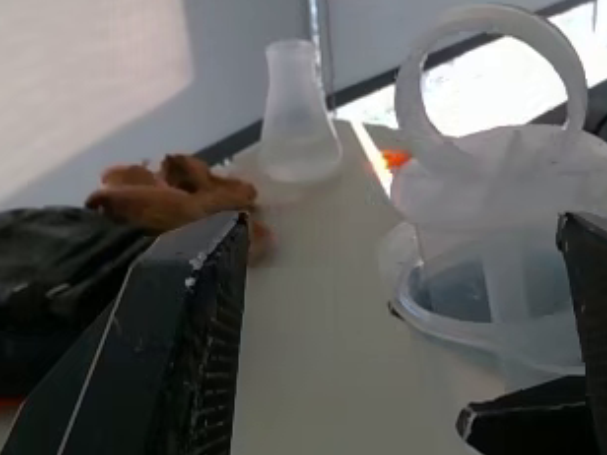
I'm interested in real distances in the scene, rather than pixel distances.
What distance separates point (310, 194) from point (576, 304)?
0.650 meters

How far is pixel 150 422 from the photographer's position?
63 mm

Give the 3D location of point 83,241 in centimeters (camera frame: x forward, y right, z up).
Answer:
(55.8, -15.5, -0.9)

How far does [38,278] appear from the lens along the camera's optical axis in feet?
1.681

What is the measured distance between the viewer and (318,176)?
79.2 centimetres

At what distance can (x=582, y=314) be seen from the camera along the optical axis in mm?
114

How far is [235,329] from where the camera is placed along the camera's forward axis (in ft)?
0.304

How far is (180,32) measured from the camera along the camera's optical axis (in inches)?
38.84

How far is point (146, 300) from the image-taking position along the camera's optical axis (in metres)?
0.074

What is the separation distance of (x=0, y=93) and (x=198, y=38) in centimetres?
28.2

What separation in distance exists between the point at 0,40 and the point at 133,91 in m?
0.184

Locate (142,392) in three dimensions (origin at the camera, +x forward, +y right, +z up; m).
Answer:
(0.065, -0.013, -0.013)

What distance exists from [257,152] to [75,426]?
0.785 m

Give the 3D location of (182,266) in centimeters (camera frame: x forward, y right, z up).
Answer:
(7.9, -1.2, -0.4)

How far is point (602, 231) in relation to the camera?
9.4cm

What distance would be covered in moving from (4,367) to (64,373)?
0.469 metres

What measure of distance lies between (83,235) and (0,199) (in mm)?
339

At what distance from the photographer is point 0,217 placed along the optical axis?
1.987 ft
